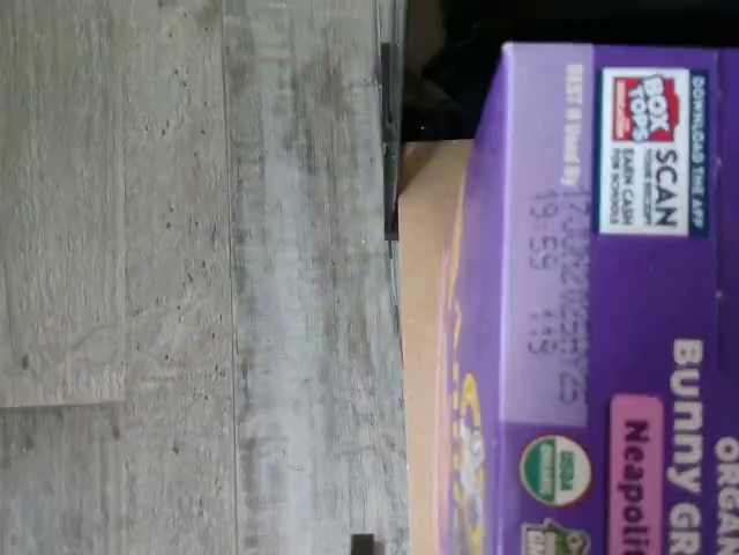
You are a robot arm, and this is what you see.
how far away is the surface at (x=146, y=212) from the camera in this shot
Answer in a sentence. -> The depth of the surface at (x=146, y=212) is 381 millimeters.
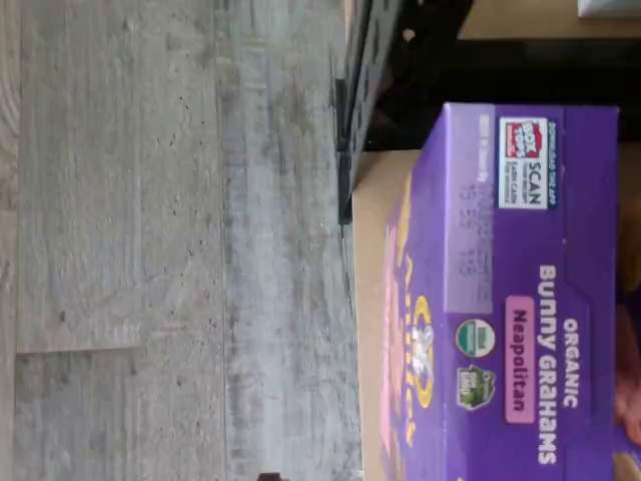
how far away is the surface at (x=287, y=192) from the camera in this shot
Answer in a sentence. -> The depth of the surface at (x=287, y=192) is 440 millimeters.
